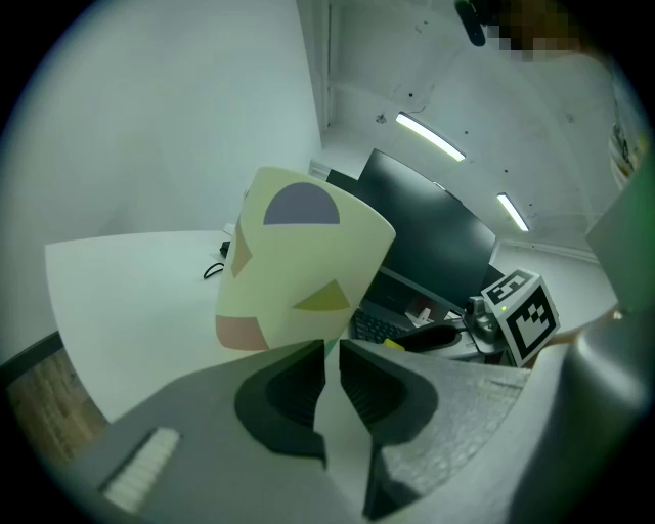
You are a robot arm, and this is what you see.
Who's farther from the camera here, the point at (443, 326) or the point at (339, 298)? Answer in JSON.

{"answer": "point at (443, 326)"}

Now find how far the point at (339, 298) is from the point at (391, 302). (Unit: metres) Answer in JSON.

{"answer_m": 0.432}

how far is the container at (297, 261) from the point at (261, 289) in real life
(Unit: metres) Answer in JSON.

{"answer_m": 0.036}

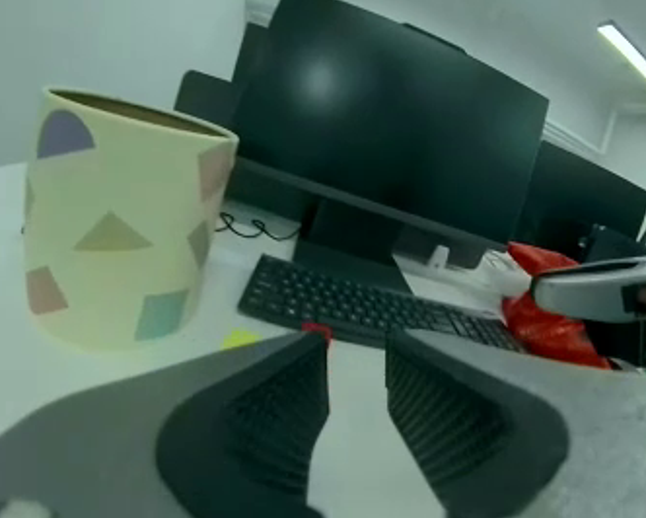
Who's farther from the camera here, the point at (98, 73) or the container at (121, 222)? Answer in JSON.

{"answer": "point at (98, 73)"}

Now find how far the point at (82, 211) is from the container at (121, 222). (Unit: metres) Answer in JSON.

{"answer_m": 0.027}

how far is the point at (98, 73) from the point at (541, 127) in real life
(Unit: metres) Answer in JSON.

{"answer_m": 1.720}

